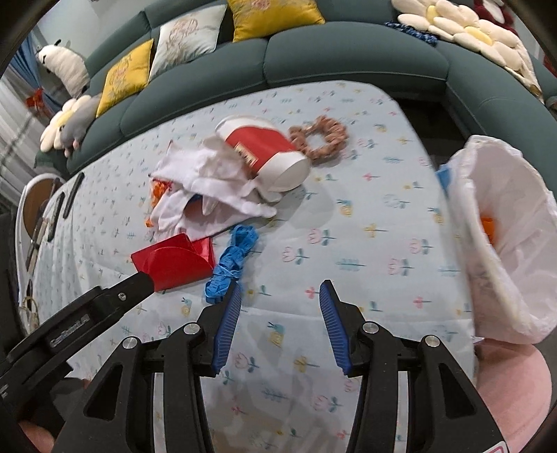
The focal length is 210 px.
Which is the far one, the point at <319, 384> or the point at <305, 176>?
=> The point at <305, 176>
How far is the point at <388, 73> from me, looking through this camera?
=> Approx. 0.509 metres
Camera-wise, the point at <423, 77> or the point at <208, 199>, which is closer?
=> The point at <208, 199>
What is the depth value of the point at <399, 182>?
=> Approx. 0.201 metres
I want to know how far the point at <174, 261> is from the camera.
=> Approx. 0.190 metres
Taking depth into account, what's the distance between the point at <174, 261> and the point at <423, 77>?
=> Approx. 0.889 metres
